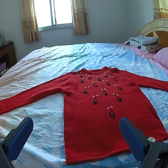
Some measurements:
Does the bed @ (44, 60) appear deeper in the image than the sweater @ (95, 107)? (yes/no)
Yes
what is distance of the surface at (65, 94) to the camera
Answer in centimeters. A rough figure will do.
Roughly 42 centimeters
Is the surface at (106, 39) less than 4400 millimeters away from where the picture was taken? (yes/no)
Yes
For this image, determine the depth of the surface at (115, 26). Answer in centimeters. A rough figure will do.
Roughly 203 centimeters
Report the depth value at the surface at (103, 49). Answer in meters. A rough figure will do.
Roughly 1.10 meters
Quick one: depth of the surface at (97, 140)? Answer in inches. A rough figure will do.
Roughly 10 inches
